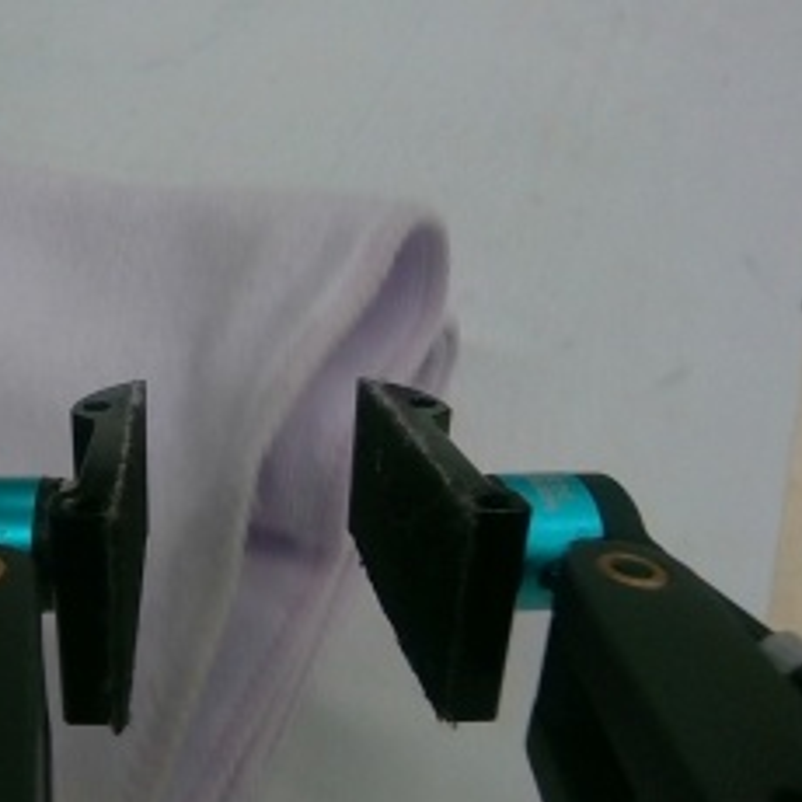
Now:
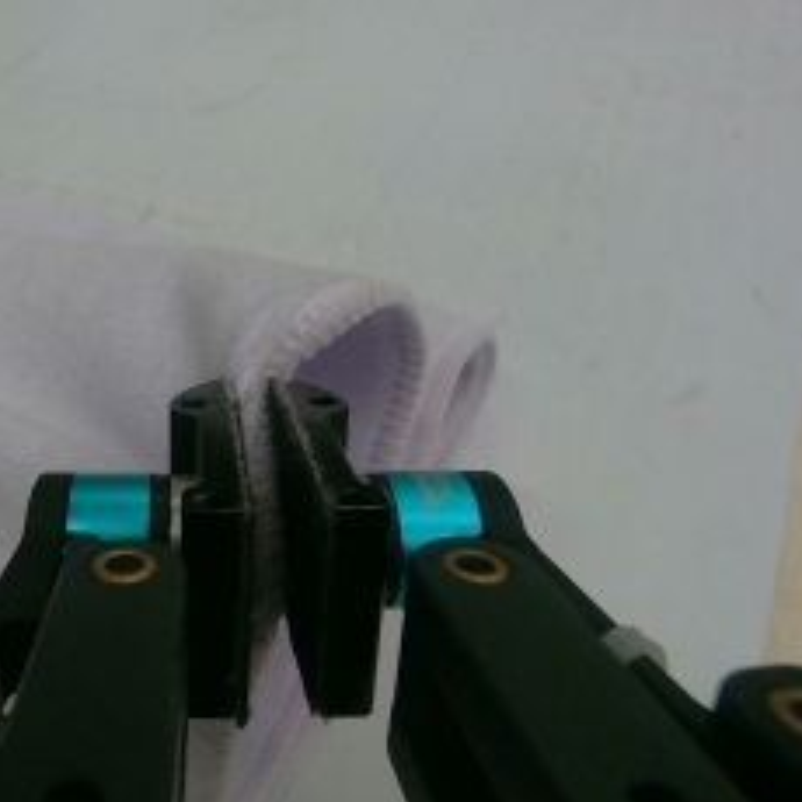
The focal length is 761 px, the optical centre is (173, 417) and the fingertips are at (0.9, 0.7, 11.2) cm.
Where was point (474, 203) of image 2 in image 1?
[438, 163]
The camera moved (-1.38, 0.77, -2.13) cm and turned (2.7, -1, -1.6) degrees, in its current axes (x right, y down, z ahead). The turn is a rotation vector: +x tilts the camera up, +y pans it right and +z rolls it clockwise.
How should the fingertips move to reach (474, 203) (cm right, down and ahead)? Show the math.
In image 1: (438, 163)
Lens distortion: small
With the camera's turn undone = (438, 163) rotated by (-2.7, 1, 1.6) degrees = (456, 208)
Shift in x = 456 - 474 = -18 px
Pixels from centre = 456 - 173 = 283 px
Depth = (focal length · move right - pixels from centre · move ahead) / shift = (761 · (-1.38) - 283 · (-2.13)) / (-18) = (-1050.18 - (-602.79)) / (-18) = -447.39 / (-18) = 24.9 cm
Right of the camera = (x - centre x) · depth / focal length = (474 - 173) · 24.9 / 761 = 9.8 cm
Down from the camera = (y - centre y) · depth / focal length = (203 - 417) · 24.9 / 761 = -7.0 cm
Offset = (right, down, depth) - fingertips = (9.8, -7.0, 24.9) - (0.9, 0.7, 11.2) = (8.9, -7.7, 13.7) cm
Between the fingers? no
